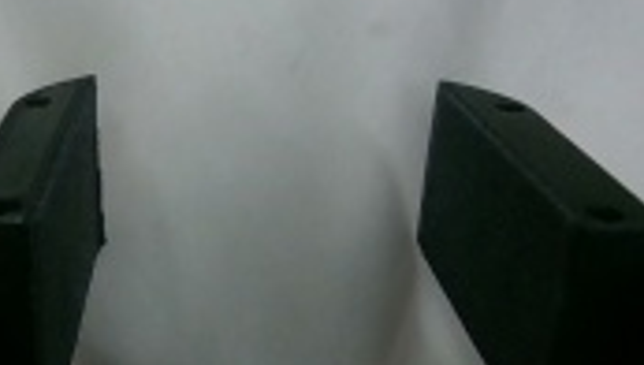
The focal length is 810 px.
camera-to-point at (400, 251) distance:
105 mm
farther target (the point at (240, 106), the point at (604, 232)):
the point at (240, 106)
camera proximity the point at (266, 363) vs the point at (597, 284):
the point at (597, 284)
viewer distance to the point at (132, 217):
98 mm
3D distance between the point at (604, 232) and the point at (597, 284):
5 mm
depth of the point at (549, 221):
77 mm
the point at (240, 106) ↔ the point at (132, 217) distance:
23 mm
